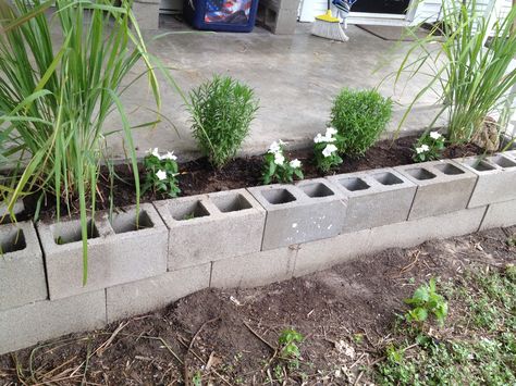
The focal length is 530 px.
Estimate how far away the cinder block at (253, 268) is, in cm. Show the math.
Edge pixels: (210, 276), (294, 262)
Physical size ~ 32.6 cm
Size in the image = sqrt((294 - 210)**2 + (276 - 262)**2) = 85 px
Depth = focal length * physical size / size in the image = 530 * 32.6 / 85 = 203.3 cm
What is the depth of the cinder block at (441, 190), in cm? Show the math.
Edge pixels: (395, 168), (476, 179)
Physical size ~ 35.9 cm
Size in the image = sqrt((476 - 395)**2 + (179 - 168)**2) = 82 px
Depth = focal length * physical size / size in the image = 530 * 35.9 / 82 = 232.0 cm
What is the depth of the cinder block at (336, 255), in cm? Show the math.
Edge pixels: (294, 261), (368, 243)
Physical size ~ 31.6 cm
Size in the image = sqrt((368 - 294)**2 + (261 - 243)**2) = 76 px
Depth = focal length * physical size / size in the image = 530 * 31.6 / 76 = 220.4 cm
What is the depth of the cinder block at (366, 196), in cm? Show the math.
Edge pixels: (327, 177), (415, 189)
Physical size ~ 36.6 cm
Size in the image = sqrt((415 - 327)**2 + (189 - 177)**2) = 89 px
Depth = focal length * physical size / size in the image = 530 * 36.6 / 89 = 218.0 cm
